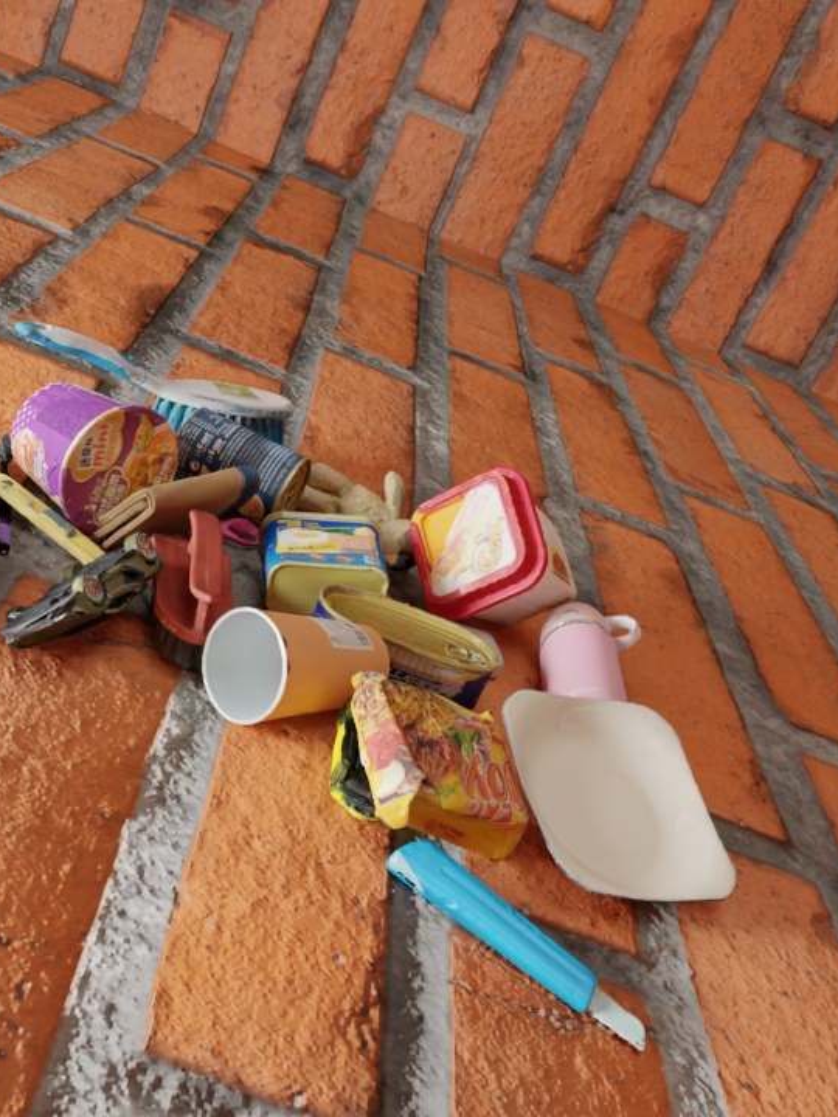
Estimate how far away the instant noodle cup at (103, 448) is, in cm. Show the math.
Opposite edges: (41, 387), (137, 490)
Actual span across the line of sight ≈ 11.3 cm
Span in the image = √((137 - 41)² + (490 - 387)²) = 141 px
Focal length ≈ 1420 px
Distance = focal length × actual span / span in the image = 1420 × 11.3 / 141 = 113.8 cm
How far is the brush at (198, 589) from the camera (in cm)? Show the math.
Opposite edges: (192, 510), (196, 670)
Actual span across the line of sight ≈ 11.6 cm
Span in the image = √((196 - 192)² + (670 - 510)²) = 160 px
Distance = focal length × actual span / span in the image = 1420 × 11.6 / 160 = 103.0 cm
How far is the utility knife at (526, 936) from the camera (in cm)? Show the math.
Opposite edges: (399, 847), (645, 1039)
Actual span across the line of sight ≈ 18.6 cm
Span in the image = √((645 - 399)² + (1039 - 847)²) = 312 px
Distance = focal length × actual span / span in the image = 1420 × 18.6 / 312 = 84.7 cm
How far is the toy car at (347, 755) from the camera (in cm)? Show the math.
Opposite edges: (342, 709), (368, 820)
Actual span across the line of sight ≈ 7.6 cm
Span in the image = √((368 - 342)² + (820 - 709)²) = 114 px
Distance = focal length × actual span / span in the image = 1420 × 7.6 / 114 = 94.7 cm
